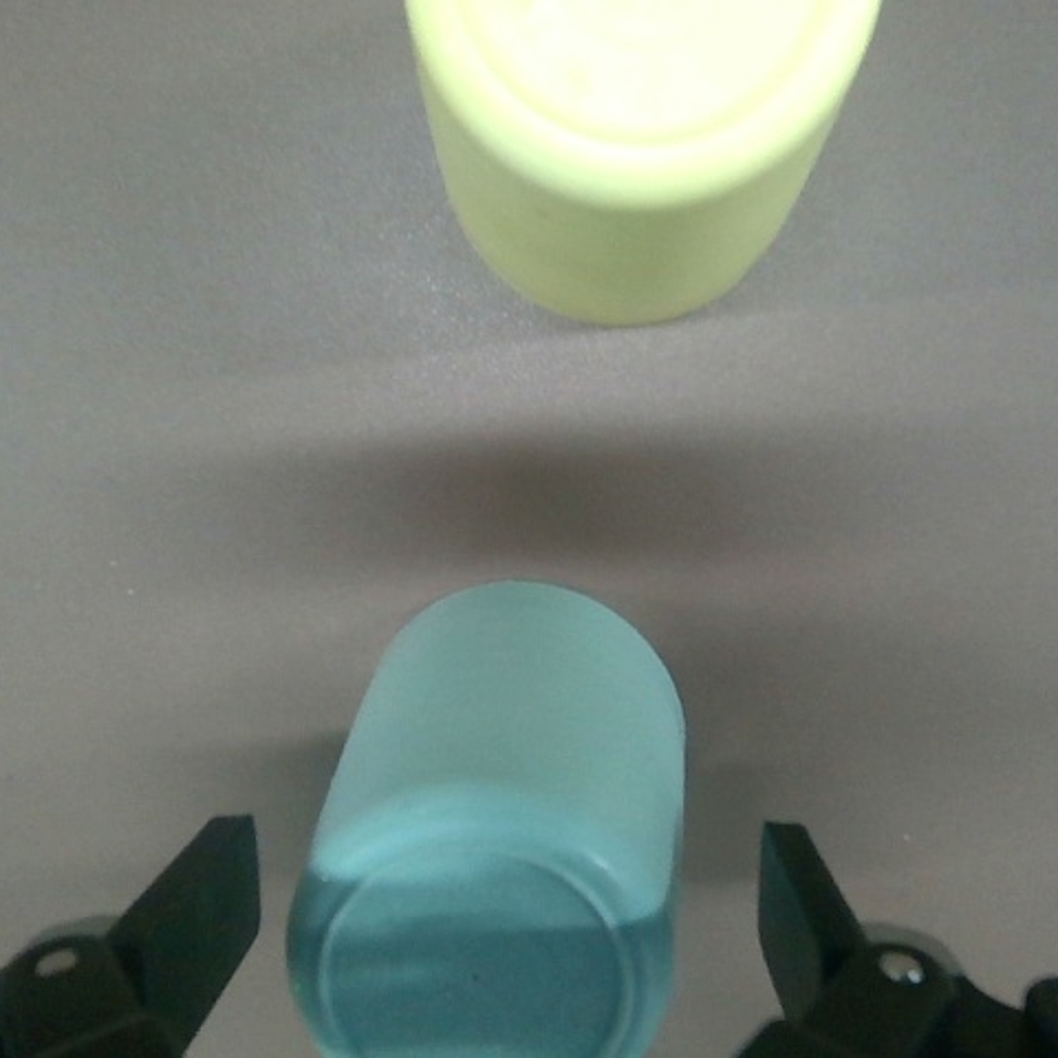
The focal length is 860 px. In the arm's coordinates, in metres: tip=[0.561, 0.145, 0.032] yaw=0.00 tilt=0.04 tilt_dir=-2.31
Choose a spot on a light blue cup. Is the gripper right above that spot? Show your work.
Light blue cup: pixel (483, 913)
Spot straight below the gripper: (518, 842)
Gap right in the image ≈ 0.000 m
Gap up in the image ≈ 0.016 m, ignoring height (the point only appears below the landing spot because of the viewpoint)
Image right, in the arm's axes = (cos(yaw), sin(yaw)) = (cos(0.00), sin(0.00)) = (1.000, 0.000)
Image up, in the arm's axes = (-sin(yaw), cos(yaw)) = (0.000, 1.000)
Move = gap right × image right + gap up × image up = 0.000 × (1.000, 0.000) + 0.016 × (0.000, 1.000) = (0.000, 0.016) m
Goal = tip + move = (0.561, 0.145) + (0.000, 0.016) = (0.561, 0.161) m
Length of the move = √(0.000² + 0.016²) = 0.016 m
Lined up (within 0.02 m)? 0.016 < 0.02, so yes
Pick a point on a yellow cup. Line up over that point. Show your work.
Yellow cup: pixel (629, 144)
Spot straight below the gripper: (518, 842)
Gap right in the image ≈ 0.019 m
Gap up in the image ≈ 0.113 m
Image right, in the arm's axes = (cos(yaw), sin(yaw)) = (cos(0.00), sin(0.00)) = (1.000, 0.000)
Image up, in the arm's axes = (-sin(yaw), cos(yaw)) = (0.000, 1.000)
Move = gap right × image right + gap up × image up = 0.019 × (1.000, 0.000) + 0.113 × (0.000, 1.000) = (0.019, 0.113) m
Goal = tip + move = (0.561, 0.145) + (0.019, 0.113) = (0.580, 0.258) m
Length of the move = √(0.019² + 0.113²) = 0.115 m
Lined up before moving (within 0.02 m)? 0.115 ≥ 0.02, so no
